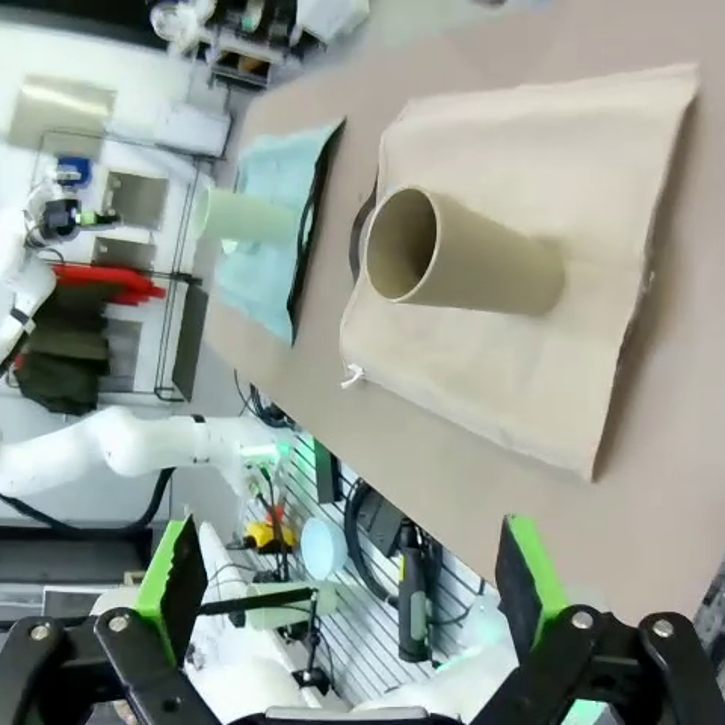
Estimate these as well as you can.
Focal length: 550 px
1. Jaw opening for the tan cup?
roughly 2.9 inches
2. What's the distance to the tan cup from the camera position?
Roughly 14.5 inches.
